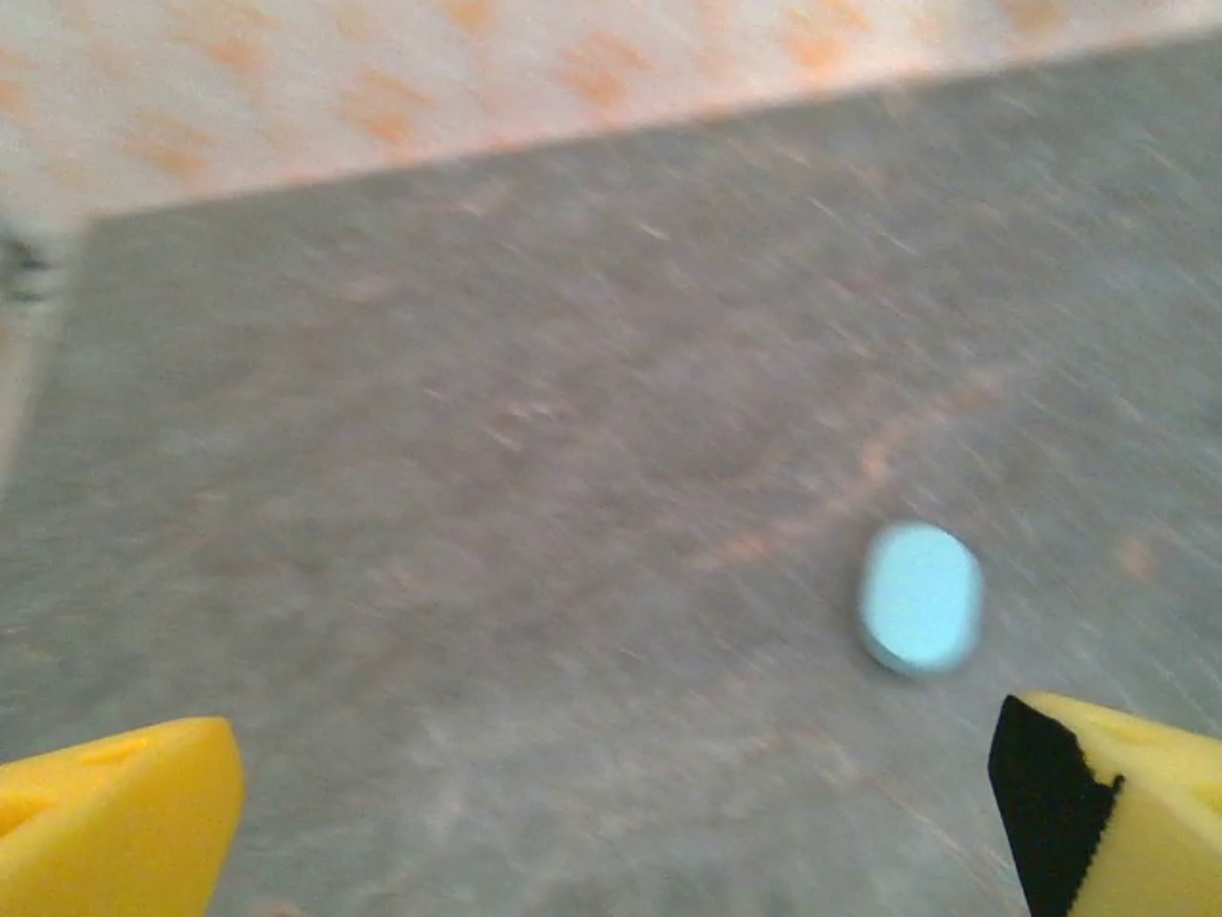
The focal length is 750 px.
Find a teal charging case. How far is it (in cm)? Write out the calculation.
Pixel: (919, 597)
Opposite edges: (914, 677), (924, 525)
Size in pixels = sqrt((924 - 914)^2 + (677 - 525)^2) = 152 px
Real size ≈ 6.2 cm
Depth = focal length * real size / size in pixels = 750 * 6.2 / 152 = 30.6 cm
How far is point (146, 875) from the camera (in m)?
0.078
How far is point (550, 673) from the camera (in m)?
0.319
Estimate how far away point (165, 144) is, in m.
0.484
